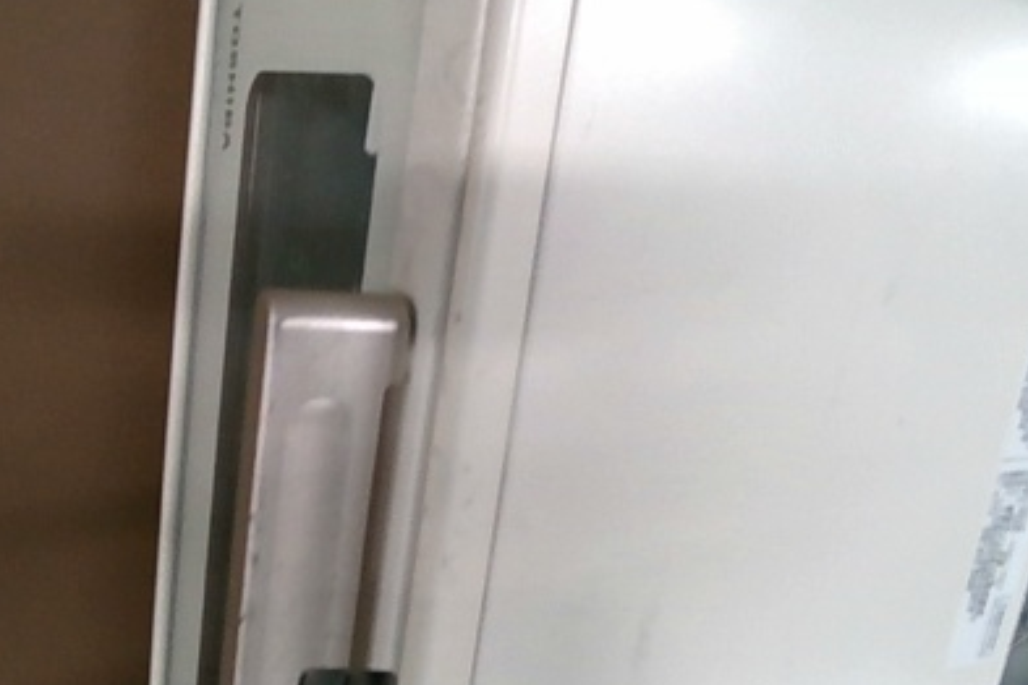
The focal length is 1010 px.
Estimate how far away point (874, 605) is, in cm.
24.7
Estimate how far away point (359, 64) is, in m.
0.21
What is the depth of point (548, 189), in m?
0.17
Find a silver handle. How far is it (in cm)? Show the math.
Location: (328, 356)
Endpoints: (236, 524), (366, 538)
Span in pixels = √((366 - 236)² + (538 - 524)²) = 131 px
Physical span ≈ 2.4 cm
Depth = focal length · physical span / span in pixels = 1010 · 2.4 / 131 = 18.5 cm
